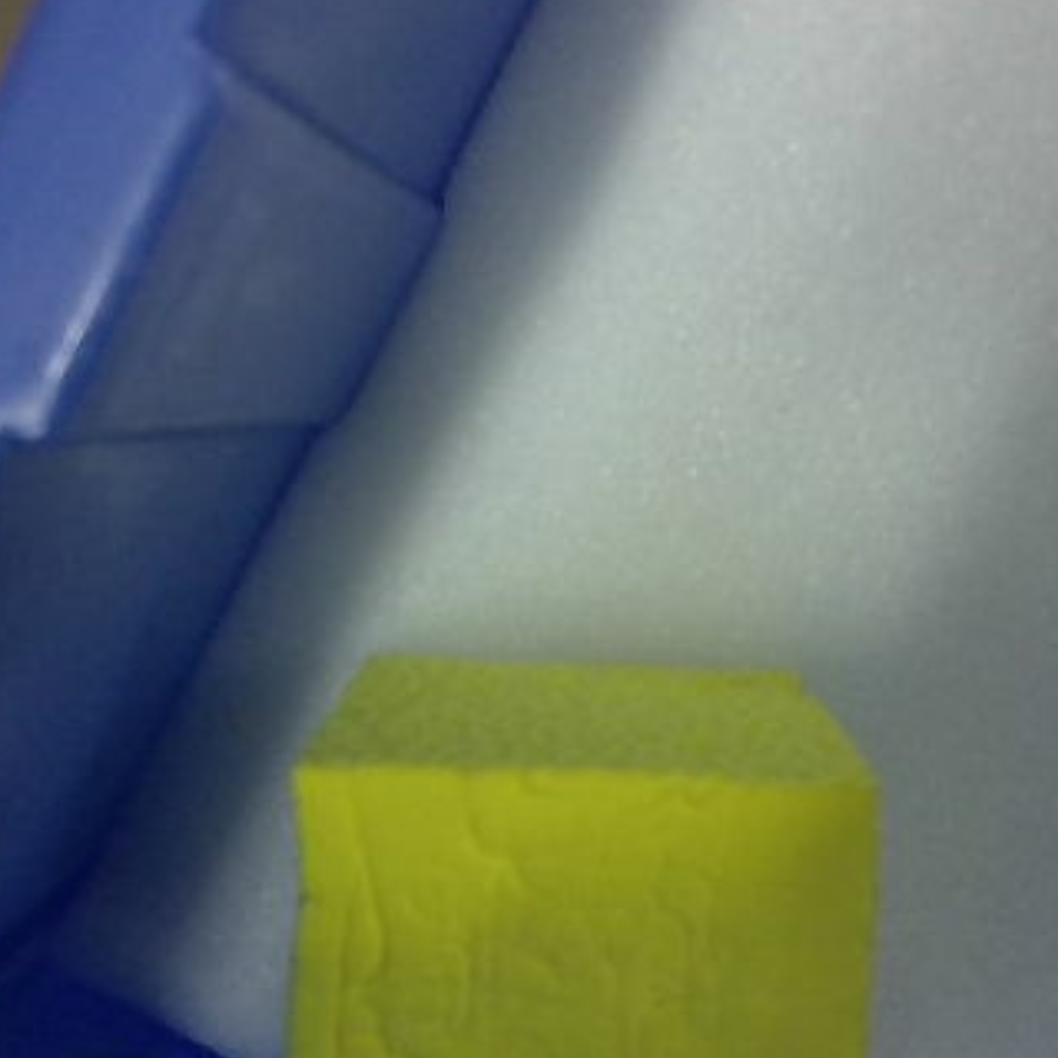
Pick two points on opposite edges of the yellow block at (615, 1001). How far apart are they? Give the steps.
True span ≈ 5.7 cm
Endpoints: (298, 994), (868, 1008)
Span in pixels = √((868 - 298)² + (1008 - 994)²) = 570 px
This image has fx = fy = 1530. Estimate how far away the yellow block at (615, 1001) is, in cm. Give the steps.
Distance = focal length · true span / span in pixels = 1530 · 5.7 / 570 = 15.3 cm
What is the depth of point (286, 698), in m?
0.216
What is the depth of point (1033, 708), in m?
0.209
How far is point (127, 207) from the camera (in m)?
0.106
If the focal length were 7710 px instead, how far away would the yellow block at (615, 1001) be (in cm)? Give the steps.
Distance = focal length · true span / span in pixels = 7710 · 5.7 / 570 = 77.1 cm
